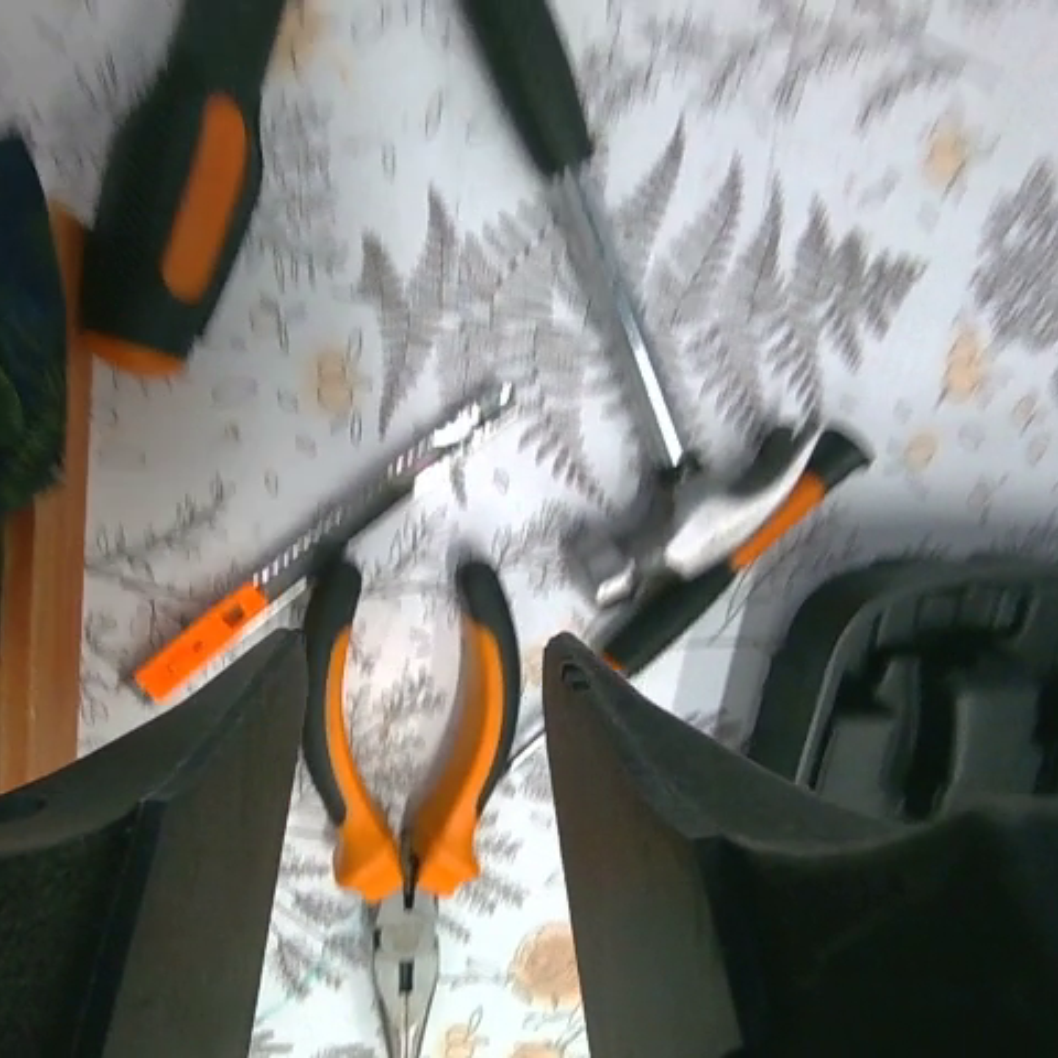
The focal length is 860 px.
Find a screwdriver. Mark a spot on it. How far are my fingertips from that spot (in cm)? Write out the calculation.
Where the fingertips would meet: at (420, 648), depth ~ 14.9 cm
Screwdriver: at (179, 192), depth ~ 17.1 cm
Forward = object depth - fingertip depth = 17.1 - 14.9 = 2.2 cm
Right of the fingertips ~ -4.9 cm
Down from the fingertips ~ -8.9 cm
Total distance = sqrt(forward**2 + right**2 + down**2) = sqrt(2.2**2 + (-4.9)**2 + (-8.9)**2) = 10.4 cm
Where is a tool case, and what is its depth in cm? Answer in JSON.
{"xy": [933, 688], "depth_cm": 24.4}
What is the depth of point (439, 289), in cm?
21.4
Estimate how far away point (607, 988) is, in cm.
9.6
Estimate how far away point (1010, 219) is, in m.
0.24
